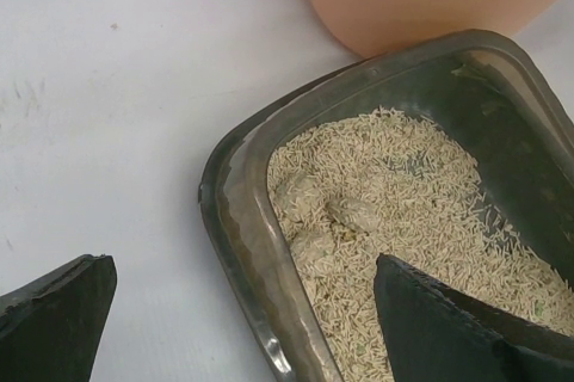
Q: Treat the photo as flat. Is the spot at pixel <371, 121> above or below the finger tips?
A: above
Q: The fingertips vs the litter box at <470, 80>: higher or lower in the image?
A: lower
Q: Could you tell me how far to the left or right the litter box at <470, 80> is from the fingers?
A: right by 17.6 cm
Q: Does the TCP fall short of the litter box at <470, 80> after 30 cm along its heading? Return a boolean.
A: false
